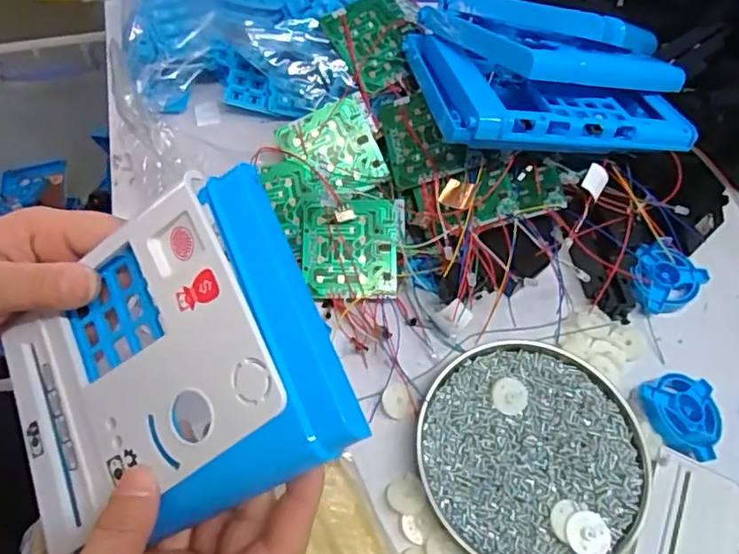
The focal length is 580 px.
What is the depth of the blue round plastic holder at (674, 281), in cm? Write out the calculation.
Opposite edges: (631, 277), (709, 276)
Physical span ~ 5.7 cm
Span in pixels = sqrt((709 - 631)**2 + (277 - 276)**2) = 78 px
Depth = focal length * physical span / span in pixels = 580 * 5.7 / 78 = 42.4 cm
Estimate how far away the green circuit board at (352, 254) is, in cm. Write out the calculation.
Opposite edges: (301, 242), (402, 242)
Physical span ~ 7.3 cm
Span in pixels = 402 - 301 = 101 px
Depth = focal length * physical span / span in pixels = 580 * 7.3 / 101 = 41.9 cm
